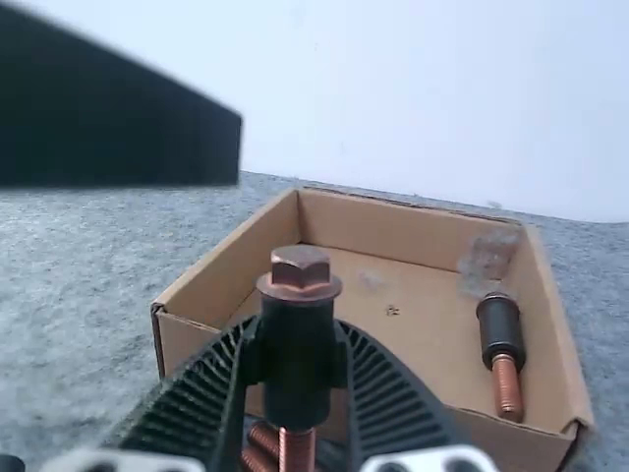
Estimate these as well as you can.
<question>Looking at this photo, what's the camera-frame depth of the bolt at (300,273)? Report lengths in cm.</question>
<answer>About 10.8 centimeters</answer>
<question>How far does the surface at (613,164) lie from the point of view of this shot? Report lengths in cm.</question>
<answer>About 35.7 centimeters</answer>
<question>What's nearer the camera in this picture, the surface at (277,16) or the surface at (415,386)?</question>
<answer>The surface at (415,386)</answer>
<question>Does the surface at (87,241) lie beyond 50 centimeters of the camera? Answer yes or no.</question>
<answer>No</answer>
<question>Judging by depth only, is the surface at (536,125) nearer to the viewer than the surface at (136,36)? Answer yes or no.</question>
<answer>Yes</answer>
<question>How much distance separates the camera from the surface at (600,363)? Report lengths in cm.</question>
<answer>About 22.6 centimeters</answer>
